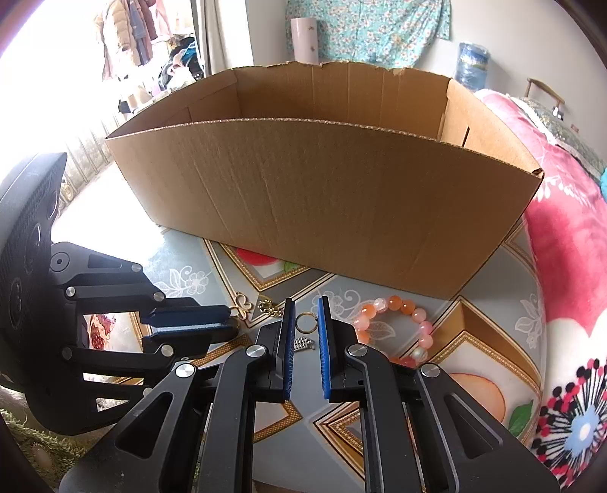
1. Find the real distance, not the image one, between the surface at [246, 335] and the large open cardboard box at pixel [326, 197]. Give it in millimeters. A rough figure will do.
102 millimetres
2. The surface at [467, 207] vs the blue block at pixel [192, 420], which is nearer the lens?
I can't answer that: there isn't a blue block in the photo.
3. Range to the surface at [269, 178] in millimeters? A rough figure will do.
111 millimetres
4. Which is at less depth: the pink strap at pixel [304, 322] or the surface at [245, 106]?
This image doesn't seem to have a pink strap in it.
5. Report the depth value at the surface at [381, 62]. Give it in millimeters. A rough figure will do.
1388 millimetres
